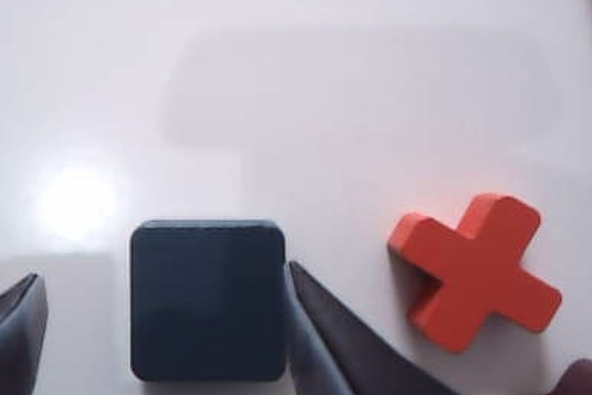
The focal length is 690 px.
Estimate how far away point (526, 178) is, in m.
0.160
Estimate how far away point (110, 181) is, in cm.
16.3
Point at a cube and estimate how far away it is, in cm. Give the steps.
Position in the image: (208, 299)
Edges: (208, 221), (208, 381)
Size in the image = 381 − 221 = 160 px
True size ≈ 3.4 cm
Distance = focal length × true size / size in the image = 690 × 3.4 / 160 = 14.7 cm
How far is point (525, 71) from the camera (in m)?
0.159
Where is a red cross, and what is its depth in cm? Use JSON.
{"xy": [476, 270], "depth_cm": 14.9}
